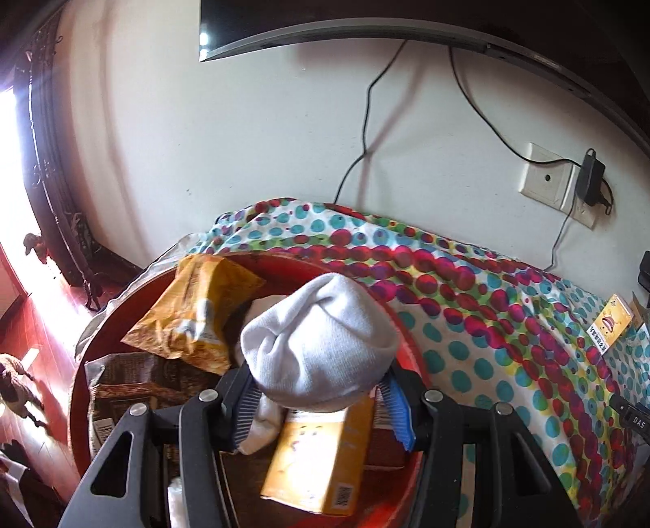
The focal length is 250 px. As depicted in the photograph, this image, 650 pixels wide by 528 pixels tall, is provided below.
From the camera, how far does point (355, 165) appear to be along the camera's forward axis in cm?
38.2

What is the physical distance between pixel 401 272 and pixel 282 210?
23.0 centimetres

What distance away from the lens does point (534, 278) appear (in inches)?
11.37

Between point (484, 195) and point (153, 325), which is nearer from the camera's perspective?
point (153, 325)

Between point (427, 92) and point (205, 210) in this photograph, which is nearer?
point (427, 92)

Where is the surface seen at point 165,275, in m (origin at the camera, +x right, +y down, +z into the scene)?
(-0.182, -0.006, 0.254)

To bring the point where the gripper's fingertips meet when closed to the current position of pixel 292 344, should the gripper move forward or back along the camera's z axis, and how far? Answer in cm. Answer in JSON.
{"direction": "back", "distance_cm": 3.8}

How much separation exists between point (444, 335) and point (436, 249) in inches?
4.94

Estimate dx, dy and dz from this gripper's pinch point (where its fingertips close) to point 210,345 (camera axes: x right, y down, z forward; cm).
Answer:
(-8.5, 1.5, 4.5)

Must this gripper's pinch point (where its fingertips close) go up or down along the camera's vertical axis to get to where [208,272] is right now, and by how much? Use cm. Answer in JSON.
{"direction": "up", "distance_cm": 4.2}

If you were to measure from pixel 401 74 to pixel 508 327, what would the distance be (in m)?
0.370

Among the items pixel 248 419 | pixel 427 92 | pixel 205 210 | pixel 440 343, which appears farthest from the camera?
pixel 205 210

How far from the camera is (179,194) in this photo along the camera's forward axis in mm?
615

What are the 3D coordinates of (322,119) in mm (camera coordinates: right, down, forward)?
(3, -264, 350)

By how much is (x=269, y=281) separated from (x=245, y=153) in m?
0.323

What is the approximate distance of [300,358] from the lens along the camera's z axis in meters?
0.088

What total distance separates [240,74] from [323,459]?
0.560 metres

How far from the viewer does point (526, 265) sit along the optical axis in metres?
0.324

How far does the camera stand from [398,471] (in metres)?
0.124

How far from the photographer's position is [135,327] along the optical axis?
0.613 ft

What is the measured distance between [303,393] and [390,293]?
213mm

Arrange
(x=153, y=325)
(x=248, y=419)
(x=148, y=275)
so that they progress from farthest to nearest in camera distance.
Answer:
(x=148, y=275) > (x=153, y=325) > (x=248, y=419)

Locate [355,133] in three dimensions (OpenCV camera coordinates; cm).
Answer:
(5.4, -23.3, 34.6)

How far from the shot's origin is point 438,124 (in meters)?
0.281

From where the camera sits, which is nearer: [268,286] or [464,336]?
[464,336]

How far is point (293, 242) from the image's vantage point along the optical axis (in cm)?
36.6

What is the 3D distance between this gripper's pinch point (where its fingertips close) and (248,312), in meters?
0.108
